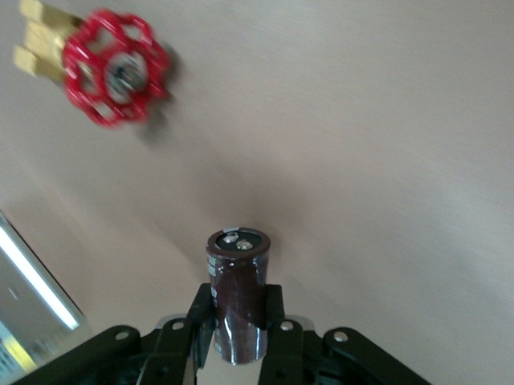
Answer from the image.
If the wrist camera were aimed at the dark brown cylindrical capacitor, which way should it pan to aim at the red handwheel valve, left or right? left
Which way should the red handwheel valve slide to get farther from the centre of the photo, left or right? left
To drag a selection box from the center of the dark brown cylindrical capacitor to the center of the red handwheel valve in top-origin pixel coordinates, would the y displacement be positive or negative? negative
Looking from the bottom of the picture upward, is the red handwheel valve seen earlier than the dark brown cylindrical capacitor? no
